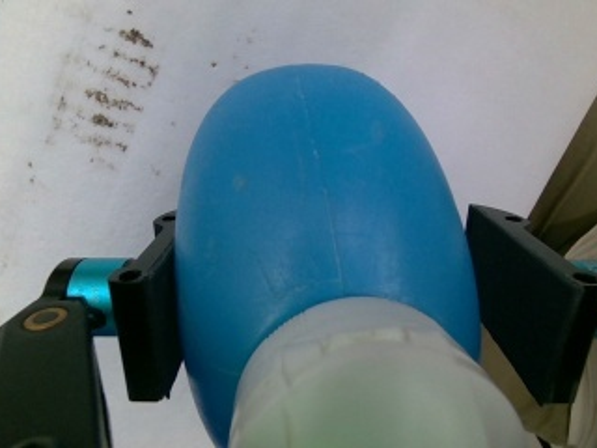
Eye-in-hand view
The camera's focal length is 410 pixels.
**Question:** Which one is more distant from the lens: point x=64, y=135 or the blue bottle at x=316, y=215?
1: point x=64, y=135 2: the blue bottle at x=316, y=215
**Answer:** 1

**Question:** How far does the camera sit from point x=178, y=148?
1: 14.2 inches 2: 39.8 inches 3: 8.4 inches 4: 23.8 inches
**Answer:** 3

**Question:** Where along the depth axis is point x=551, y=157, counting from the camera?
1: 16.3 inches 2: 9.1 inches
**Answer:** 2

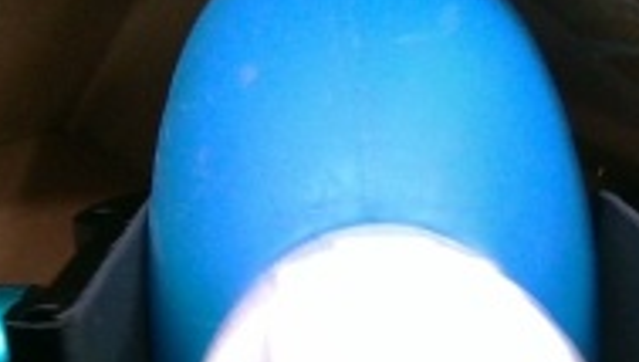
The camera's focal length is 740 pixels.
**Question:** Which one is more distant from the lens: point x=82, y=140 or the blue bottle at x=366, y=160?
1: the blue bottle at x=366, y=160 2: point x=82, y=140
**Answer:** 2

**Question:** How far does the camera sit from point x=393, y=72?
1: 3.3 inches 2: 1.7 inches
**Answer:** 1

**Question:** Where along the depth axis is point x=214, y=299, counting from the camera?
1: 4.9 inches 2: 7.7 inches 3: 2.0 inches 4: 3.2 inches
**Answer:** 4

